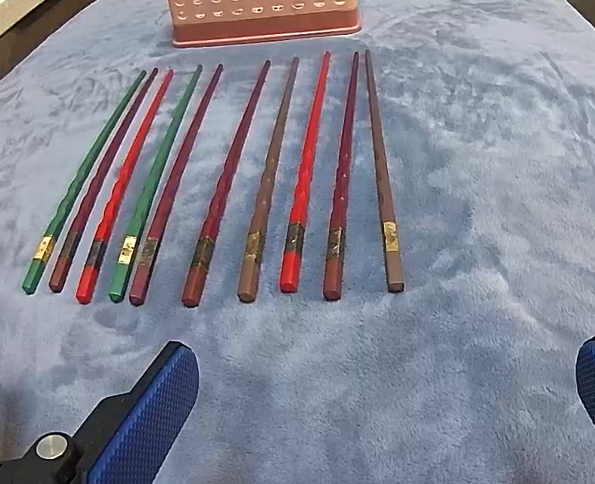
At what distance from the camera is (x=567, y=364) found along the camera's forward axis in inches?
6.88

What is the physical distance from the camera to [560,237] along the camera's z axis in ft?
0.725

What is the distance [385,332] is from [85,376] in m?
0.143

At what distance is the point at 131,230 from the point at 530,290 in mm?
213

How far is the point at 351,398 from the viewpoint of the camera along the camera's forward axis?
0.182m

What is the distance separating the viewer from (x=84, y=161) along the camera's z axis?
1.020 ft

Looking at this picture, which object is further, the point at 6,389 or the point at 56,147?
the point at 56,147

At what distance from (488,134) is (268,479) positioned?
245 mm

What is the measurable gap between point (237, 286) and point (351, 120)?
14.2cm

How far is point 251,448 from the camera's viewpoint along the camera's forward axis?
173 millimetres

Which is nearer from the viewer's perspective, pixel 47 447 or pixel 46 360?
pixel 47 447

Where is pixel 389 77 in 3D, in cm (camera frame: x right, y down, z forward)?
(6.9, -12.8, 34.3)

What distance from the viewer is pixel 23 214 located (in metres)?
0.285

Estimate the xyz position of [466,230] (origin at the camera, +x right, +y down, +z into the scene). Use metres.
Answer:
(0.087, -0.006, 0.231)

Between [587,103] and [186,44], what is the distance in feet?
1.208

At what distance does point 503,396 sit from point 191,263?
0.532 ft

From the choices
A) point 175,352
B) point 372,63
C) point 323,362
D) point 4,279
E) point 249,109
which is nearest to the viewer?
point 175,352

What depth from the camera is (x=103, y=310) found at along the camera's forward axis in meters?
0.227

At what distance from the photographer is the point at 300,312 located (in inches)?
8.42

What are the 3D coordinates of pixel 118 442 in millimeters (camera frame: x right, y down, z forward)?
(-35, 38, 79)

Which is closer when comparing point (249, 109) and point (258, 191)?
point (258, 191)

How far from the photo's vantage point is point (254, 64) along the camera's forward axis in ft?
1.245

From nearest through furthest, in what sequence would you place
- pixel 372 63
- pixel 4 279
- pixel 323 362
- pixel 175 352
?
1. pixel 175 352
2. pixel 323 362
3. pixel 4 279
4. pixel 372 63
